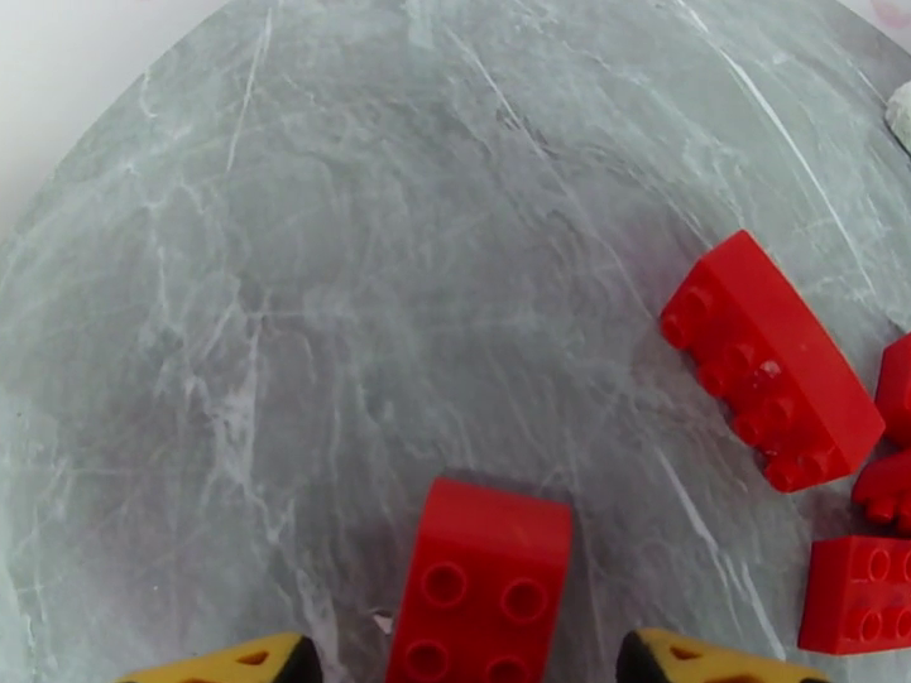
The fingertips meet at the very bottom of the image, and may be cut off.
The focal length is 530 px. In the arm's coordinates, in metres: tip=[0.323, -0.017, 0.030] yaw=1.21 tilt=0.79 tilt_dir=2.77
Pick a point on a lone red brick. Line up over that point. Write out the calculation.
Lone red brick: pixel (476, 611)
Spot straight below the gripper: (482, 648)
Gap right in the picture: about -0.001 m
Gap up in the picture: about 0.008 m
Picture right, in the arm's axes = (cos(yaw), sin(yaw)) = (cos(1.21), sin(1.21)) = (0.353, 0.936)
Picture up, in the arm's axes = (-sin(yaw), cos(yaw)) = (-0.936, 0.353)
Move = gap right * picture right + gap up * picture up = -0.001 * (0.353, 0.936) + 0.008 * (-0.936, 0.353) = (-0.008, 0.002) m
Goal = tip + move = (0.323, -0.017) + (-0.008, 0.002) = (0.315, -0.015) m
Length of the move = sqrt((-0.008)^2 + 0.002^2) = 0.008 m
Lined up before the move (within 0.02 m)? 0.008 < 0.02, so yes
